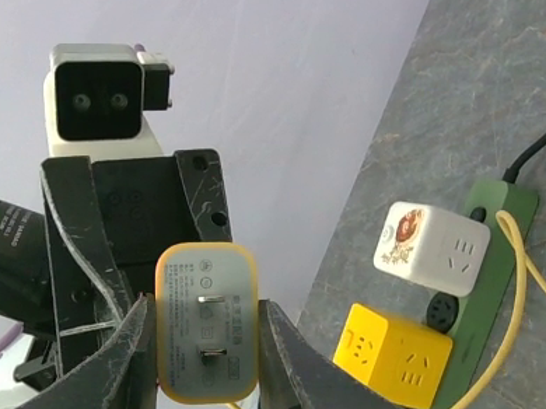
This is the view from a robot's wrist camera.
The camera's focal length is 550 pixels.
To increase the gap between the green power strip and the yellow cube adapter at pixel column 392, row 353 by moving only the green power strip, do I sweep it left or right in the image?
right
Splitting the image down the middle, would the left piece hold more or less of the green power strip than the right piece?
less
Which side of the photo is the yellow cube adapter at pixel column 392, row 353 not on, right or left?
left
